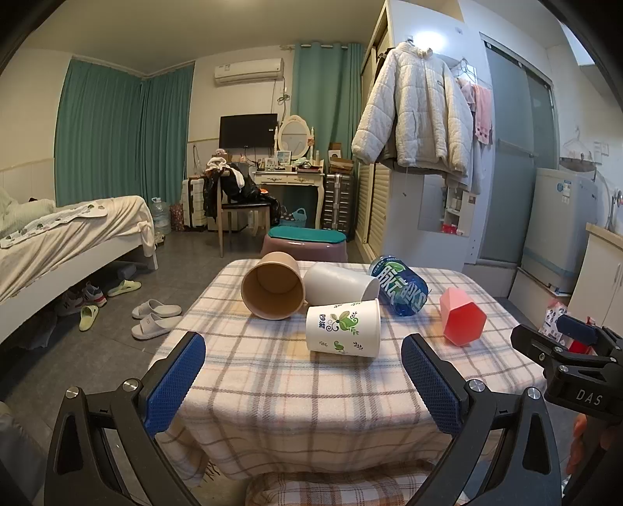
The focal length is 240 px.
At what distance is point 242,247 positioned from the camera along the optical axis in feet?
7.21

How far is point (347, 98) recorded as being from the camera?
227.8 centimetres

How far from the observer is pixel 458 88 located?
0.82 metres

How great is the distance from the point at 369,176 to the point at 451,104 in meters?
1.11

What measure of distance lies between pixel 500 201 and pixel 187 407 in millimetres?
1879

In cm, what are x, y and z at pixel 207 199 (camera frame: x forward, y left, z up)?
(186.5, 80.2, 56.3)

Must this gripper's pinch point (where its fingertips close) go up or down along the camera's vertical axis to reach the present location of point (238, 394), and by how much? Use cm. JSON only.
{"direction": "down", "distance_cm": 9.3}

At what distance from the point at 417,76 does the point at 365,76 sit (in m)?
1.69

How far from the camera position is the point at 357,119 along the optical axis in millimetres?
2349

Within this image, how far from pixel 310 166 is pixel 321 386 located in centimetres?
240.0

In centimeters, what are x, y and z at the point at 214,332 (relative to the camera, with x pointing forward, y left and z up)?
(30.0, 11.9, -8.9)

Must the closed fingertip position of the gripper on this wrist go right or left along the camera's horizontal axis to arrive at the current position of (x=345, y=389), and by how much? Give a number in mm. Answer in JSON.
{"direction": "right", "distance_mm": 44}

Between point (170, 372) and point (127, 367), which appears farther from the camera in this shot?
point (127, 367)

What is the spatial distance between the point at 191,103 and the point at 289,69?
4.559ft

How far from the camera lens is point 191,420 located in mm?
195

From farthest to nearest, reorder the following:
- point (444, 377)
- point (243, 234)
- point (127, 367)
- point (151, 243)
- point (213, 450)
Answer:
1. point (243, 234)
2. point (151, 243)
3. point (127, 367)
4. point (213, 450)
5. point (444, 377)

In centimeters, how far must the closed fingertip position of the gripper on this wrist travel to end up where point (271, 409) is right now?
12.4

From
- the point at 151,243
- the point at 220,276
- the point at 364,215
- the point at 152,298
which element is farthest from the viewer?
the point at 364,215

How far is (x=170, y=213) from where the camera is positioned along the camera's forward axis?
2.66 metres

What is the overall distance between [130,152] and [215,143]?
1410 mm

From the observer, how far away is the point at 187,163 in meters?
2.79

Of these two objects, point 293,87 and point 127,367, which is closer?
point 127,367

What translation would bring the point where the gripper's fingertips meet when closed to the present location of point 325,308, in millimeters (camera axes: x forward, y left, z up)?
(138, -26, -13)

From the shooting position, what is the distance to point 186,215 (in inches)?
104.42

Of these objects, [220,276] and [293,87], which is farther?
[293,87]

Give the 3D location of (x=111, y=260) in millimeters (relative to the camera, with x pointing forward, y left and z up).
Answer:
(1159, 1207, 37)

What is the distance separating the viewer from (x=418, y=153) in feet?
3.28
